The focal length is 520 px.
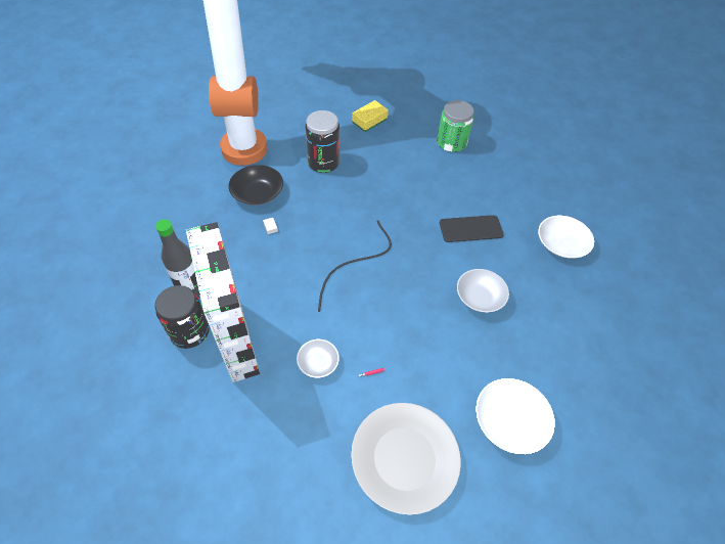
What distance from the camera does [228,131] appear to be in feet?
4.508

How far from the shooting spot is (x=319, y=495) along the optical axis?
0.947 meters

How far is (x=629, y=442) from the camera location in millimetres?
1028

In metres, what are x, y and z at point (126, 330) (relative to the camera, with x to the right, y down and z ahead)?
(-0.517, 0.128, 1.122)

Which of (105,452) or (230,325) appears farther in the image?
(105,452)

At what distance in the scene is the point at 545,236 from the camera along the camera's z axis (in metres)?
1.310

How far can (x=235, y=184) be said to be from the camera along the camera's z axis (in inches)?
53.55

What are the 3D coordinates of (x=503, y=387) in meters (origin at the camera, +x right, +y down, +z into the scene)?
(0.284, 0.232, 1.064)

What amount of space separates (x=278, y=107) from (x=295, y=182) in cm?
32.4

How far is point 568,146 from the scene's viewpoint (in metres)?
1.516

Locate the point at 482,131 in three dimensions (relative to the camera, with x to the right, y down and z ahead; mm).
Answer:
(351, -415, 1543)

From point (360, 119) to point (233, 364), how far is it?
83.5 centimetres

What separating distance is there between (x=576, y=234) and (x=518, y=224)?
0.139m

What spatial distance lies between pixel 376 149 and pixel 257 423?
83.3cm

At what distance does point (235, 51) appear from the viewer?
120.8 cm

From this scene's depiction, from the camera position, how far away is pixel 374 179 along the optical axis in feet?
4.639

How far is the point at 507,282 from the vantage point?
123.3 centimetres

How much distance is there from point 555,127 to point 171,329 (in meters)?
1.223

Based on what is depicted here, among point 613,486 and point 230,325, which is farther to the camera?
point 613,486

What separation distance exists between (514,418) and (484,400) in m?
0.068
